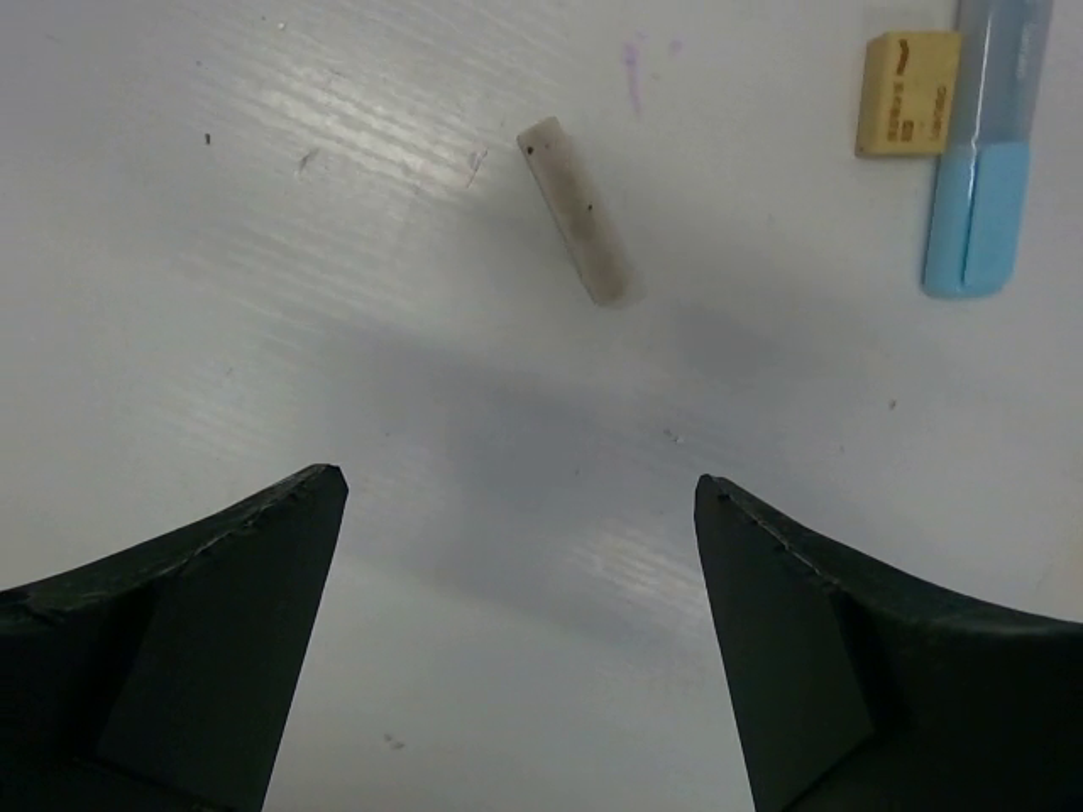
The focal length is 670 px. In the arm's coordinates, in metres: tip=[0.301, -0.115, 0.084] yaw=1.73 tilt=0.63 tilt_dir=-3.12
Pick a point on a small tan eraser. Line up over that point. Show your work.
Small tan eraser: pixel (911, 66)
Where the gripper would land: (503, 406)
Gap right in the picture ≈ 0.114 m
Gap up in the picture ≈ 0.101 m
Picture right, in the arm's axes = (cos(yaw), sin(yaw)) = (cos(1.73), sin(1.73)) = (-0.159, 0.987)
Picture up, in the arm's axes = (-sin(yaw), cos(yaw)) = (-0.987, -0.159)
Move = gap right * picture right + gap up * picture up = 0.114 * (-0.159, 0.987) + 0.101 * (-0.987, -0.159) = (-0.118, 0.096) m
Target = tip + move = (0.301, -0.115) + (-0.118, 0.096) = (0.183, -0.019) m
Length of the move = sqrt((-0.118)^2 + 0.096^2) = 0.152 m
Lined up before moving (within 0.02 m)? 0.152 >= 0.02, so no
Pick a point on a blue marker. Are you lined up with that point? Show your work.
Blue marker: pixel (978, 198)
Where the gripper would land: (503, 406)
Gap right in the picture ≈ 0.139 m
Gap up in the picture ≈ 0.066 m
Picture right, in the arm's axes = (cos(yaw), sin(yaw)) = (cos(1.73), sin(1.73)) = (-0.159, 0.987)
Picture up, in the arm's axes = (-sin(yaw), cos(yaw)) = (-0.987, -0.159)
Move = gap right * picture right + gap up * picture up = 0.139 * (-0.159, 0.987) + 0.066 * (-0.987, -0.159) = (-0.087, 0.127) m
Target = tip + move = (0.301, -0.115) + (-0.087, 0.127) = (0.214, 0.012) m
Length of the move = sqrt((-0.087)^2 + 0.127^2) = 0.154 m
Lined up (within 0.02 m)? 0.154 >= 0.02, so no
